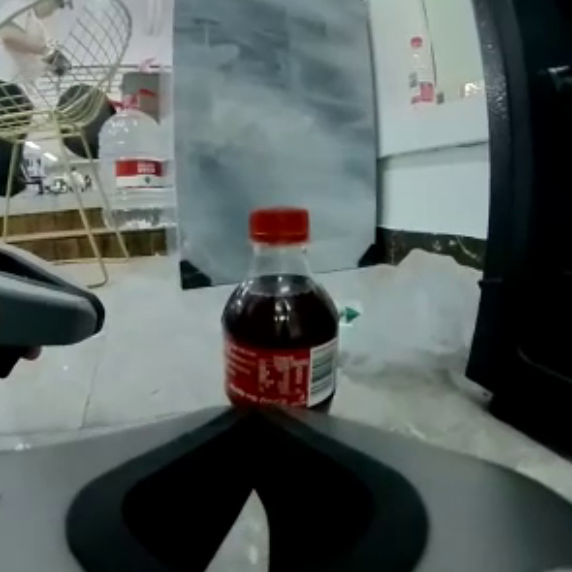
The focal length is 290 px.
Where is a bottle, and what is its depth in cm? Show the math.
Location: (280, 324)
Edges: (223, 308), (336, 308)
Apparent span = 336 - 223 = 113 px
True span ≈ 5.5 cm
Depth = focal length * true span / apparent span = 290 * 5.5 / 113 = 14.1 cm
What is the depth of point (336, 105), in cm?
68.3
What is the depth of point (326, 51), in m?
0.649
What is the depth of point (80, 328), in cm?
12.9
